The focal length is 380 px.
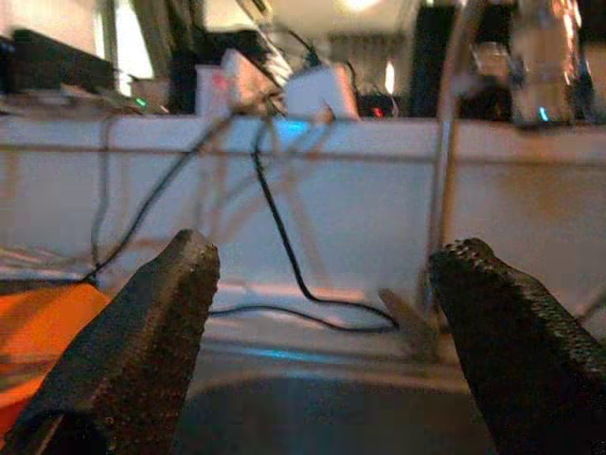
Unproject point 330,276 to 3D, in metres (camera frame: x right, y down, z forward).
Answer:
(0.034, 0.063, 0.452)

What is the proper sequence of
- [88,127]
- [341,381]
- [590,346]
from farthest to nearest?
[88,127] > [341,381] > [590,346]

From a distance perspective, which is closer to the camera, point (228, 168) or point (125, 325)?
point (125, 325)

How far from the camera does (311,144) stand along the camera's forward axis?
0.410m

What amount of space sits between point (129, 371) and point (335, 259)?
396 mm

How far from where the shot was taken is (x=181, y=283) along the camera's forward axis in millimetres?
77

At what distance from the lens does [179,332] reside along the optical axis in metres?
0.073

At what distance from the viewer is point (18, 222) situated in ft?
1.609

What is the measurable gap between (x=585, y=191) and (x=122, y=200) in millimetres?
516

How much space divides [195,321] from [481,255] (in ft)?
0.218

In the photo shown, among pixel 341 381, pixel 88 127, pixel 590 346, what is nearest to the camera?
pixel 590 346

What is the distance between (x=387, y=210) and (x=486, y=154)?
4.54 inches

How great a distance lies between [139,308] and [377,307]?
0.396 meters

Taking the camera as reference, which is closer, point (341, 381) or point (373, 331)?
point (341, 381)

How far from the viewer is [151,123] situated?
16.50 inches

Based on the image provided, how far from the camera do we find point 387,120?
1.293 ft

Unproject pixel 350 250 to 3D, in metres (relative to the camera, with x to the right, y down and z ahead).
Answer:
(0.057, 0.032, 0.441)

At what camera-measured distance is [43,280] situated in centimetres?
48.0

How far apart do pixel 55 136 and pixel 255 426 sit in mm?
394

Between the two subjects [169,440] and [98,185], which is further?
[98,185]

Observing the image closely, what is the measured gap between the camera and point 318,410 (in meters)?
0.379

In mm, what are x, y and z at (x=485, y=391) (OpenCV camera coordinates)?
(39, 36, 79)

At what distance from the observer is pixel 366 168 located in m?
0.418
